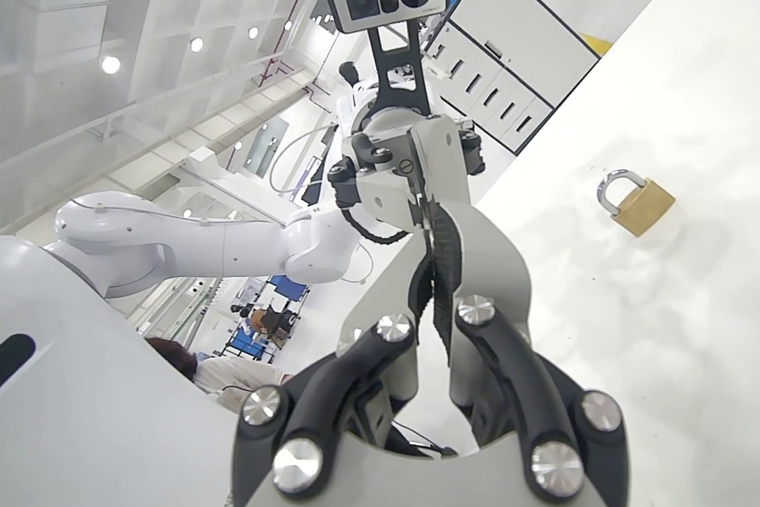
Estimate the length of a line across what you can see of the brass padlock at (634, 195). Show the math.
Real size ≈ 4.5 cm
Edge pixels: (614, 220), (648, 179)
Apparent size = √((648 − 614)² + (220 − 179)²) = 53 px
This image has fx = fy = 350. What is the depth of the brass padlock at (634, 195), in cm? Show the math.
Depth = focal length × real size / apparent size = 350 × 4.5 / 53 = 29.7 cm
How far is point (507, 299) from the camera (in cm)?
9.6
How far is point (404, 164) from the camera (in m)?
0.202
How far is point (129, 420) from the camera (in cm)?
30.2
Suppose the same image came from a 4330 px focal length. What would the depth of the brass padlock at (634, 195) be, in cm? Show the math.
Depth = focal length × real size / apparent size = 4330 × 4.5 / 53 = 367.6 cm
